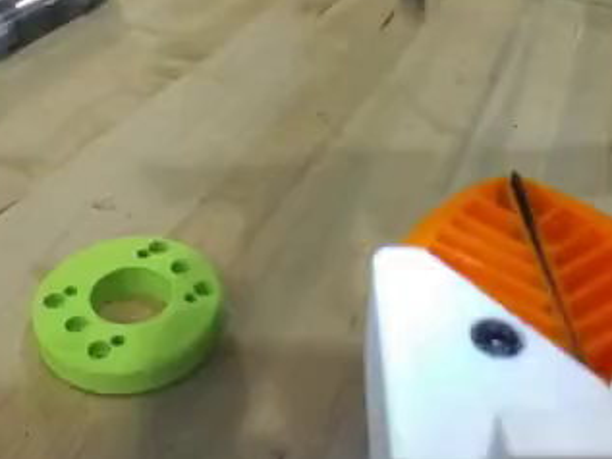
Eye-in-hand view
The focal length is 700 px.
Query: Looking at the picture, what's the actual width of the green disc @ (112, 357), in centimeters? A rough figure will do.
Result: I'd estimate 8 cm.
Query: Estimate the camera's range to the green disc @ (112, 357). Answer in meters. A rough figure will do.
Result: Estimated at 0.30 m.
